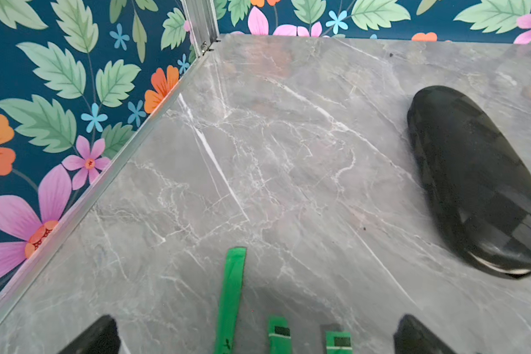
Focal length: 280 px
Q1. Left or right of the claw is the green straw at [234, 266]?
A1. Left

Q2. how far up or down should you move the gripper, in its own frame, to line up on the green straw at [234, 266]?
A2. Down by 6.3 cm

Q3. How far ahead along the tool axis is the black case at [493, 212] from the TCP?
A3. 8.0 cm

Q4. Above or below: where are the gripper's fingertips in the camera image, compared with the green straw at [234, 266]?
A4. Below

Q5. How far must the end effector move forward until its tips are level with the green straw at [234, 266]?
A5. 9.0 cm

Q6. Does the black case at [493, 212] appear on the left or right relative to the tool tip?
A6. Right

